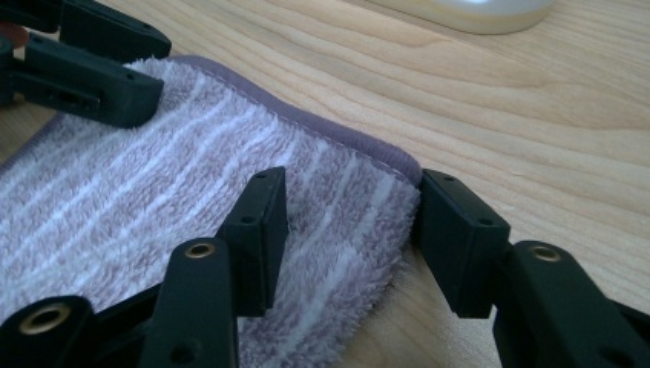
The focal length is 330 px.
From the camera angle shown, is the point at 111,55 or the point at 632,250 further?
the point at 111,55

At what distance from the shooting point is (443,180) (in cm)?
9.0

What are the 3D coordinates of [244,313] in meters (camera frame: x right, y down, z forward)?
(-0.018, 0.029, 0.074)

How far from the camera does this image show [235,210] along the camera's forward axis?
0.247ft

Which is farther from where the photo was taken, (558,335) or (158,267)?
(158,267)

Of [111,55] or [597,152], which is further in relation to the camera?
[111,55]

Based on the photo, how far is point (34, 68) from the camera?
108 mm

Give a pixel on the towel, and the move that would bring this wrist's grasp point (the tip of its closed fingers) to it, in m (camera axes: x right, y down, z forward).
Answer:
(152, 206), offset (-0.063, -0.001, -0.007)

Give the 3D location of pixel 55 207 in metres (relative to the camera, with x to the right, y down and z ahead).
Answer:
(-0.086, 0.007, 0.106)

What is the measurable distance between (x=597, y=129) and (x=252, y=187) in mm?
132

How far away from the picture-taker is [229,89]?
0.137 metres

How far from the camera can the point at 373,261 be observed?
0.088 meters

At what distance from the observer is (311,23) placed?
0.173 meters

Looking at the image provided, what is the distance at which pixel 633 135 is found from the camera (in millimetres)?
125

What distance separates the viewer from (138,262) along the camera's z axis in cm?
9.6

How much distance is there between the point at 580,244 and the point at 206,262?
4.46 inches

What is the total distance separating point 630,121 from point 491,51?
0.061 meters
